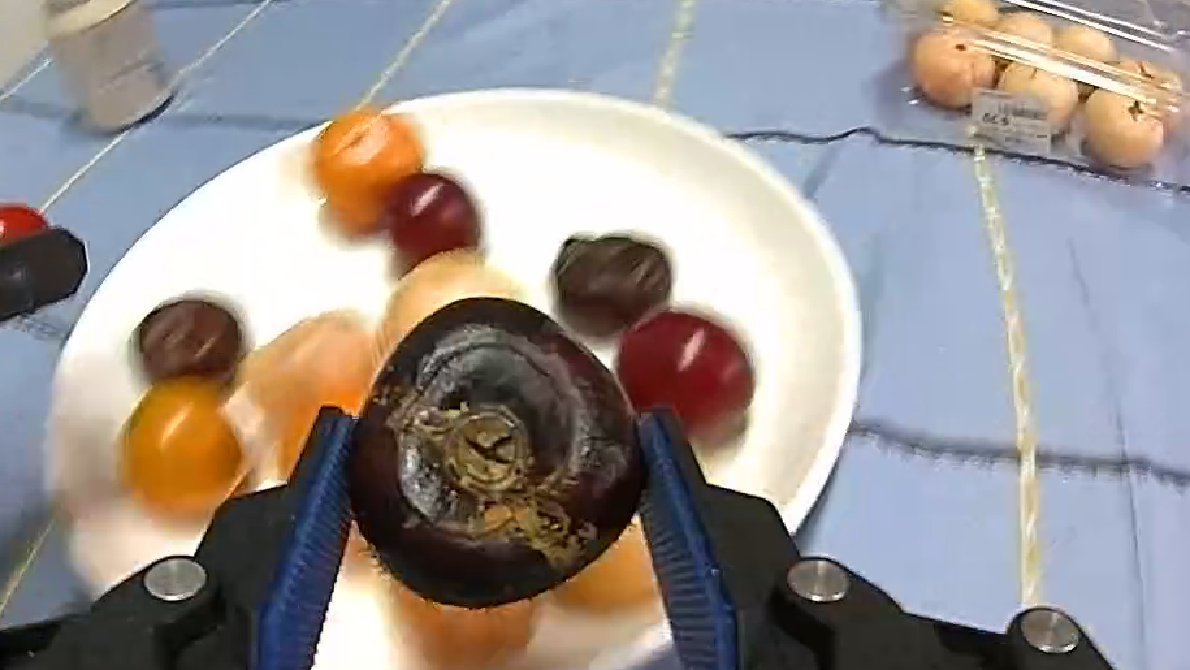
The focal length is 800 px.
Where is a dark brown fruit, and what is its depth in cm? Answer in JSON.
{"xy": [494, 469], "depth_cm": 10.3}
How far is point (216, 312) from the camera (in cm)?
26.5
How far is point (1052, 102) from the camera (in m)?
0.290
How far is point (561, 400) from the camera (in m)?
0.109
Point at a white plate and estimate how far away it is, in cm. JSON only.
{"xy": [553, 164], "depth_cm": 32.5}
